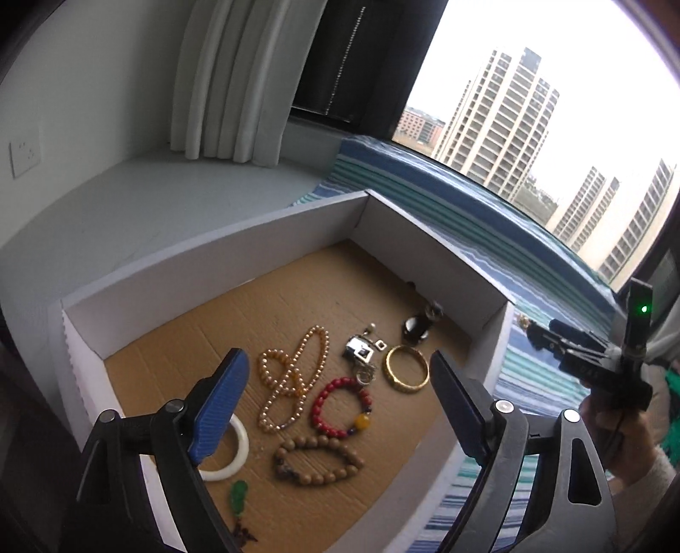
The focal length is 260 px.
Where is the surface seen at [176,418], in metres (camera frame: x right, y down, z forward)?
(-0.050, 0.042, 0.063)

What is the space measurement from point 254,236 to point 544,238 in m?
0.87

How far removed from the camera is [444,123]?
0.67 meters

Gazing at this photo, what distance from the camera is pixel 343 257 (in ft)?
1.42

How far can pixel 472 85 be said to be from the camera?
56.7 cm

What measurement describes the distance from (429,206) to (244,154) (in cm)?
52.3

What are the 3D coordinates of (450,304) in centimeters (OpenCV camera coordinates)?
(18.5, 3.6, 40.4)

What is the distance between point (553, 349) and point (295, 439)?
1.875ft

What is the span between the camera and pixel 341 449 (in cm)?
21.1

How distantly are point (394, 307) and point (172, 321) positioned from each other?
0.30 metres

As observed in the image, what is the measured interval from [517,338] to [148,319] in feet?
1.95

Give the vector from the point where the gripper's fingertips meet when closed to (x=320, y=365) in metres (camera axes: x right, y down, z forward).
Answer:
(-0.018, 0.054, 0.145)

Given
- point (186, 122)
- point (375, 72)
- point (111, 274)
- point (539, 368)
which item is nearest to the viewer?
point (111, 274)

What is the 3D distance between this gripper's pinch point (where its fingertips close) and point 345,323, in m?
0.20

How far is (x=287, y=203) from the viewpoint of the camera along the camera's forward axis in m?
0.53

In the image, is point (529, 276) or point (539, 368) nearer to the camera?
point (539, 368)

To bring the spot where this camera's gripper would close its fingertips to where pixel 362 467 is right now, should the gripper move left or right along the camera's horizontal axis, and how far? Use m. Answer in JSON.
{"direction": "right", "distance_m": 0.024}

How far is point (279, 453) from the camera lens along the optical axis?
19.1 cm

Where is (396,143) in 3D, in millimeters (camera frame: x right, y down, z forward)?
(190, -446, 744)

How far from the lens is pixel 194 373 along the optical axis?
0.725 ft

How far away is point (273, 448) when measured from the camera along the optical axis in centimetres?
19.7

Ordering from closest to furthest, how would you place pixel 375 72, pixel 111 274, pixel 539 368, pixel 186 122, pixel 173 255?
1. pixel 111 274
2. pixel 173 255
3. pixel 539 368
4. pixel 186 122
5. pixel 375 72

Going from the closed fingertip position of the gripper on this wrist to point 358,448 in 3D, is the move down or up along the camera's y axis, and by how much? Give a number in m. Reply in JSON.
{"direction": "down", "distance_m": 0.126}

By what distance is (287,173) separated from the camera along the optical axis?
2.128ft

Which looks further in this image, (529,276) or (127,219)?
(529,276)

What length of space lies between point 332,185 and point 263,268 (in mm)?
411

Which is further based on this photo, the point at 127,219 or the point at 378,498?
the point at 127,219
